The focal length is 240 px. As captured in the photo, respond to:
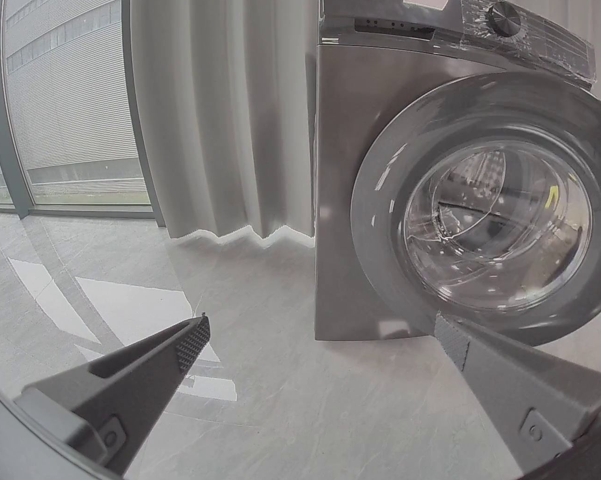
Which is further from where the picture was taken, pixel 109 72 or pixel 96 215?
pixel 96 215

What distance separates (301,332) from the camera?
2.364 feet

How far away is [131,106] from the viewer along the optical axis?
2.660 feet

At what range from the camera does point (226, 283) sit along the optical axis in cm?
89.1

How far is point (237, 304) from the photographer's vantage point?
0.812 meters

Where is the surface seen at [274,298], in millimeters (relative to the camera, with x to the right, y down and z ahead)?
(-89, 200, 829)

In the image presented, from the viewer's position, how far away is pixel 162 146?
0.836 meters

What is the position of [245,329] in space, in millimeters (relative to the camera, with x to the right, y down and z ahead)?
(-168, 275, 730)

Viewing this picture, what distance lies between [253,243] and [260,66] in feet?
2.365

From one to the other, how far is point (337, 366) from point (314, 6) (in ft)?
3.476

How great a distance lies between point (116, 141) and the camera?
99.1 cm

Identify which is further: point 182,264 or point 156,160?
point 182,264

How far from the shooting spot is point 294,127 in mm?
798

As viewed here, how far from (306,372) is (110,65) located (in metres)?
1.411

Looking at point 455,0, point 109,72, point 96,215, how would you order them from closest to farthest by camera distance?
point 455,0, point 109,72, point 96,215

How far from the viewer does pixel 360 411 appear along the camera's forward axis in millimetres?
522

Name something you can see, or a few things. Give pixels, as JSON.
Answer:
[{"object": "large window", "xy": [56, 46]}]

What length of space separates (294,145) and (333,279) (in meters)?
0.541
